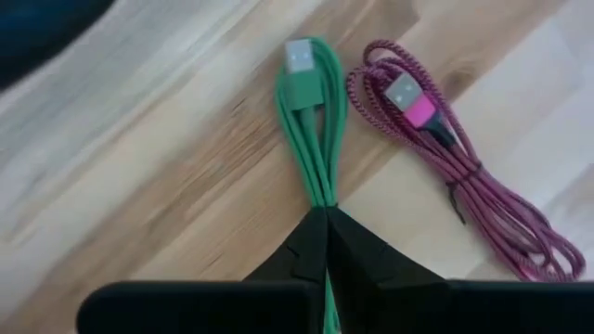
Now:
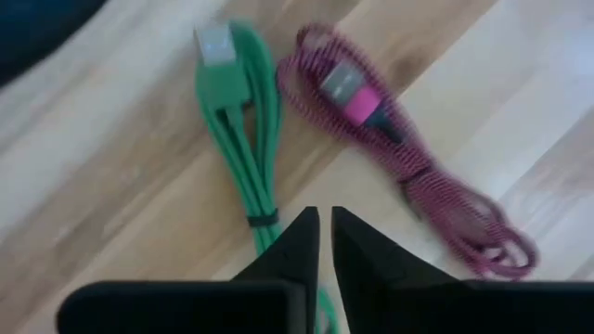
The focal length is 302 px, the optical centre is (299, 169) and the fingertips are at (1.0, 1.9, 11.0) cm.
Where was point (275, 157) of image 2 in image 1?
[340, 152]
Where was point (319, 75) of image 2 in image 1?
[383, 84]
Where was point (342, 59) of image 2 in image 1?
[403, 73]
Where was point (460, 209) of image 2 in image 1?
[503, 213]
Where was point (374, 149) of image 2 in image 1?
[426, 152]
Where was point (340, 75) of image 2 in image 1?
[401, 85]
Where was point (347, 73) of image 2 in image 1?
[407, 84]
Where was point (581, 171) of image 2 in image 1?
out of view
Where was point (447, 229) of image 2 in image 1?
[490, 233]
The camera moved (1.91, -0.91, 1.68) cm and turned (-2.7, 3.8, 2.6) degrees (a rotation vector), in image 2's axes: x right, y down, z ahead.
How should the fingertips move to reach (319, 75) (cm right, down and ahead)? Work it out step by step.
Same point in image 1: (383, 84)
Lens distortion: small
Corrected for the turn = (383, 84) rotated by (2.7, -3.8, -2.6) degrees = (359, 67)
Parallax in x = 359 - 319 = 40 px
Pixels from centre = 359 - 299 = 60 px
Depth = (focal length * move right - pixels from centre * move ahead) / parallax = (302 * 1.91 - 60 * 1.68) / 40 = (576.82 - 100.8) / 40 = 476.02 / 40 = 11.9 cm
Right of the camera = (x - centre x) * depth / focal length = (319 - 299) * 11.9 / 302 = 0.8 cm
Down from the camera = (y - centre y) * depth / focal length = (75 - 169) * 11.9 / 302 = -3.7 cm
From the fingertips = (right, down, depth) - fingertips = (0.8, -3.7, 11.9) - (1.0, 1.9, 11.0) = (-0.2, -5.6, 0.9) cm
Would the fingertips close on that exact spot? no
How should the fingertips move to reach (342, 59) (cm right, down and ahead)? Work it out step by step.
Same point in image 1: (403, 73)
Lens distortion: small
Corrected for the turn = (403, 73) rotated by (2.7, -3.8, -2.6) degrees = (378, 55)
Parallax in x = 378 - 342 = 36 px
Pixels from centre = 378 - 299 = 79 px
Depth = (focal length * move right - pixels from centre * move ahead) / parallax = (302 * 1.91 - 79 * 1.68) / 36 = (576.82 - 132.72) / 36 = 444.1 / 36 = 12.3 cm
Right of the camera = (x - centre x) * depth / focal length = (342 - 299) * 12.3 / 302 = 1.8 cm
Down from the camera = (y - centre y) * depth / focal length = (59 - 169) * 12.3 / 302 = -4.5 cm
From the fingertips = (right, down, depth) - fingertips = (1.8, -4.5, 12.3) - (1.0, 1.9, 11.0) = (0.8, -6.4, 1.3) cm
Would the fingertips close on that exact spot? no
